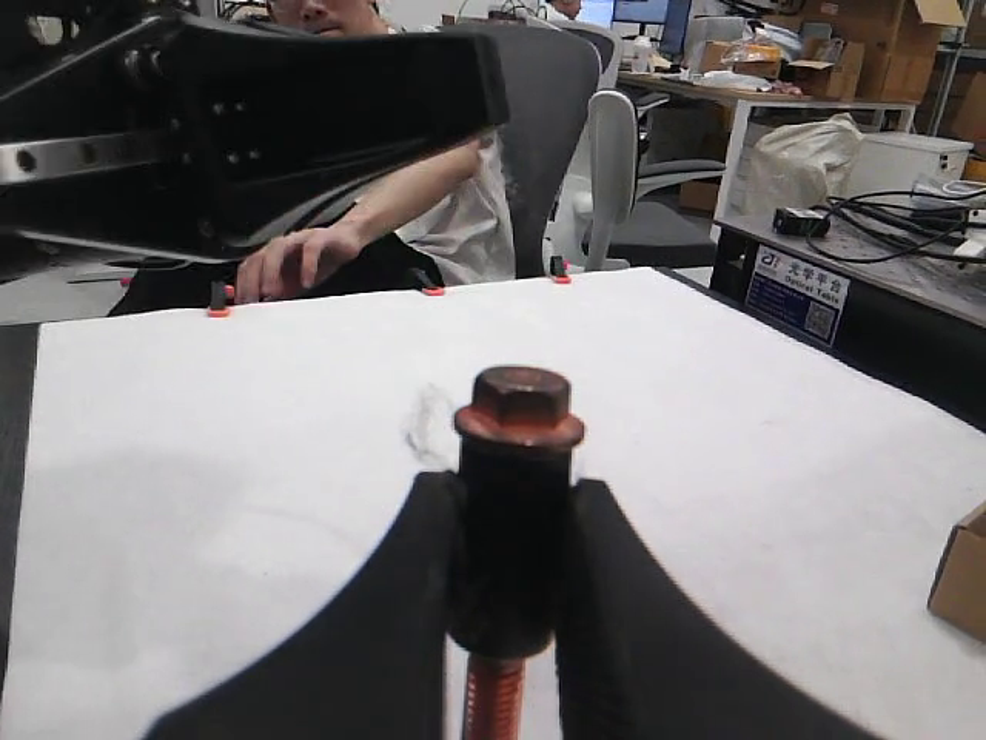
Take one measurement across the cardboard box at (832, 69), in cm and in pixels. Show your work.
Real size: about 22.6 cm
Endpoints: (791, 66), (860, 72)
Size in pixels = sqrt((860 - 791)^2 + (72 - 66)^2) = 69 px
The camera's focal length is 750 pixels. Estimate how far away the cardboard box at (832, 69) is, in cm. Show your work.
Depth = focal length * real size / size in pixels = 750 * 22.6 / 69 = 245.7 cm
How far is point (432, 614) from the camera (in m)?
0.08
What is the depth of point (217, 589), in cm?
34.1
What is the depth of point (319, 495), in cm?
41.0
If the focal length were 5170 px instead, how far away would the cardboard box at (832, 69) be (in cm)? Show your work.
Depth = focal length * real size / size in pixels = 5170 * 22.6 / 69 = 1693.4 cm
